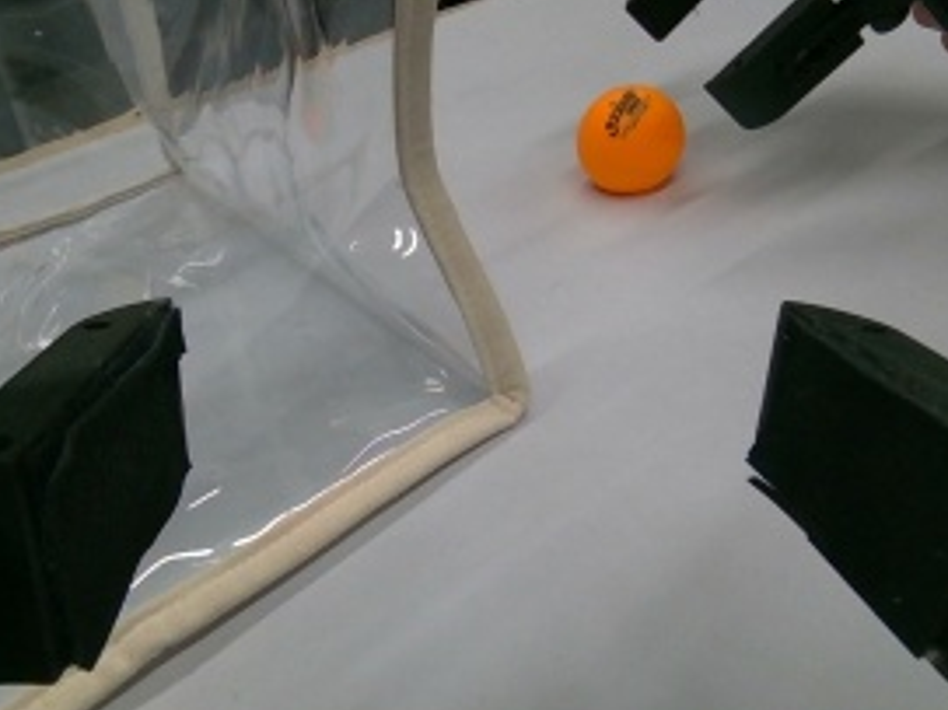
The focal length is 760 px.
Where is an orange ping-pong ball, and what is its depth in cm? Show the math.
Pixel: (631, 134)
Opposite edges: (631, 85), (631, 194)
Apparent size = 194 - 85 = 109 px
Actual size ≈ 3.9 cm
Depth = focal length · actual size / apparent size = 760 · 3.9 / 109 = 27.2 cm
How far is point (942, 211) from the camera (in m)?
0.26
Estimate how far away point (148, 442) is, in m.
0.09
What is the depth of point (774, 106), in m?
0.23
